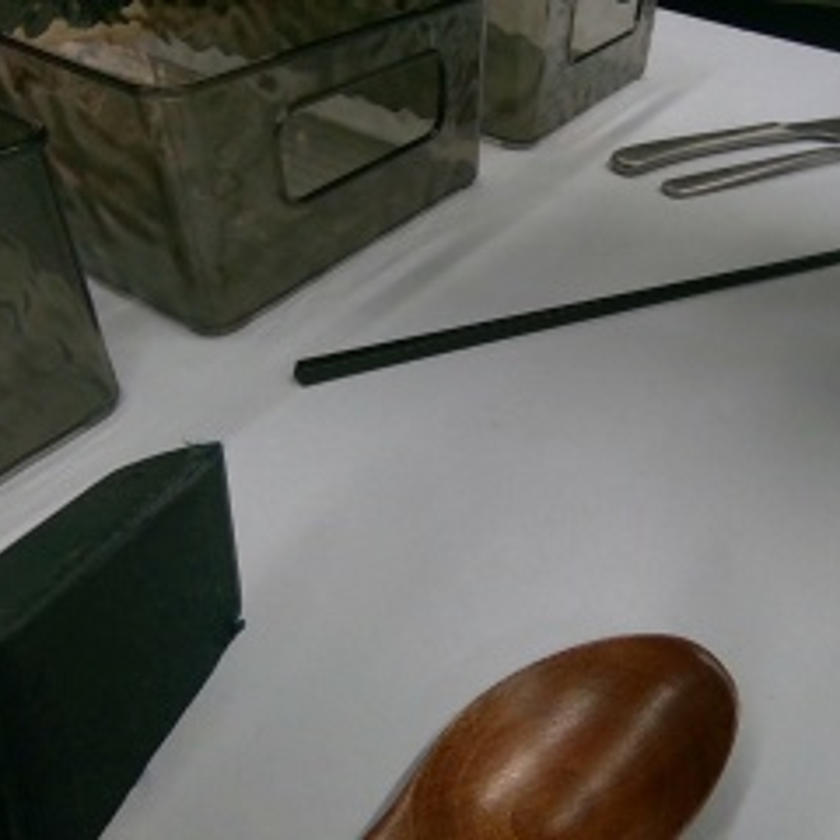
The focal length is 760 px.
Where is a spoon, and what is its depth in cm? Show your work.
Position in the image: (565, 743)
Opposite edges: (439, 736), (733, 736)
Apparent size = 733 - 439 = 294 px
Real size ≈ 5.6 cm
Distance = focal length * real size / apparent size = 760 * 5.6 / 294 = 14.5 cm
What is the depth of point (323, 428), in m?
0.22
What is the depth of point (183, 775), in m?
0.15
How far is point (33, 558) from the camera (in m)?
0.06
